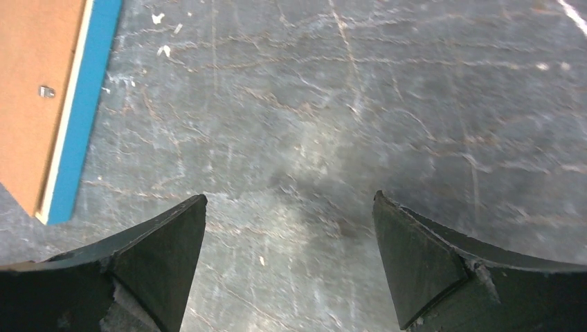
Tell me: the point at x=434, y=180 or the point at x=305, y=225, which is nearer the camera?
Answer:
the point at x=434, y=180
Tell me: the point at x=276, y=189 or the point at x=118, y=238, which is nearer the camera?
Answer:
the point at x=118, y=238
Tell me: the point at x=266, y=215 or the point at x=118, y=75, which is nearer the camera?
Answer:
the point at x=266, y=215
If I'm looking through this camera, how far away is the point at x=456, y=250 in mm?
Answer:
78 mm
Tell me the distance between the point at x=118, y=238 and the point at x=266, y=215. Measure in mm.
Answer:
101 mm
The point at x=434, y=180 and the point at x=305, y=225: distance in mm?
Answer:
72 mm
